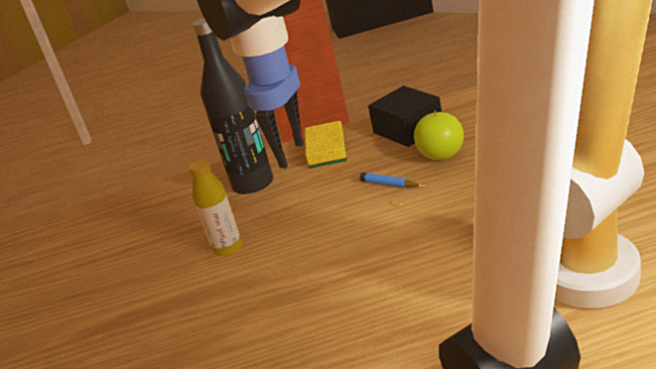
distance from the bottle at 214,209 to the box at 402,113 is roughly 380 mm
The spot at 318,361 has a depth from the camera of 905 mm.
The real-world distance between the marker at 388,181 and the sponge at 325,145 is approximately 164 mm.
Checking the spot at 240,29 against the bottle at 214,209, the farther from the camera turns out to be the bottle at 214,209.
